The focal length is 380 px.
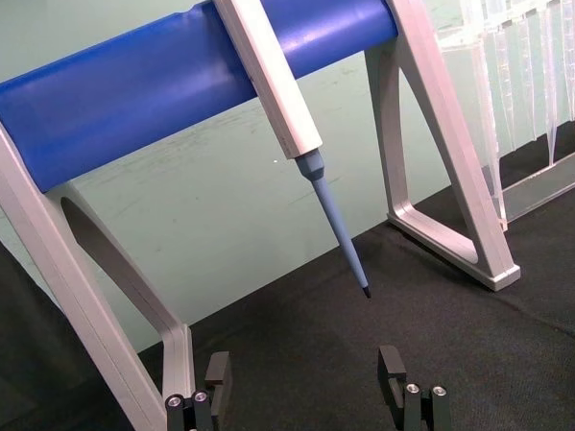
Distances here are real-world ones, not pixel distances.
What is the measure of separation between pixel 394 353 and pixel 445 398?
28 millimetres

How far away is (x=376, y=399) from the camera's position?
25.6 cm

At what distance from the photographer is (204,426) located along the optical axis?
14.3 cm

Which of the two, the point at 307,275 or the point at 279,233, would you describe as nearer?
the point at 307,275

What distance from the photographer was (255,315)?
0.393 metres

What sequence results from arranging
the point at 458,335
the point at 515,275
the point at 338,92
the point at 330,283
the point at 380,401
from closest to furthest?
1. the point at 380,401
2. the point at 458,335
3. the point at 515,275
4. the point at 330,283
5. the point at 338,92

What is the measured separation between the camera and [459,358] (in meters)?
0.260

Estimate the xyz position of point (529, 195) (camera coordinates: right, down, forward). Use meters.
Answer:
(0.244, -0.020, 0.377)

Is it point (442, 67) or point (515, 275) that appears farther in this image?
point (515, 275)

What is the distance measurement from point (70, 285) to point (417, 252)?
0.302 m

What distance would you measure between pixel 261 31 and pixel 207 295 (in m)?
0.595

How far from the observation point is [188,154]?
0.650 metres

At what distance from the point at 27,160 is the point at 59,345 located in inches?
18.59

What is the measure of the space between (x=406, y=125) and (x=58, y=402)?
713mm

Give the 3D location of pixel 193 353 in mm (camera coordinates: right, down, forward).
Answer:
(-94, 138, 378)

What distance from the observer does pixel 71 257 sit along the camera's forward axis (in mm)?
237

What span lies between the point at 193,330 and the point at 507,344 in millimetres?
300

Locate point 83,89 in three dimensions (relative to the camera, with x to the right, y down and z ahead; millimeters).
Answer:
(-129, -80, 238)

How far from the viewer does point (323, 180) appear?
249 mm

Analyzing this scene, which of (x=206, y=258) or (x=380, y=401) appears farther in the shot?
(x=206, y=258)

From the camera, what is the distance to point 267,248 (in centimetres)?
74.5

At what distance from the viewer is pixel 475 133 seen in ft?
2.671

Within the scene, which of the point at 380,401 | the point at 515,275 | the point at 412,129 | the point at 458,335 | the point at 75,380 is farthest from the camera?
the point at 412,129
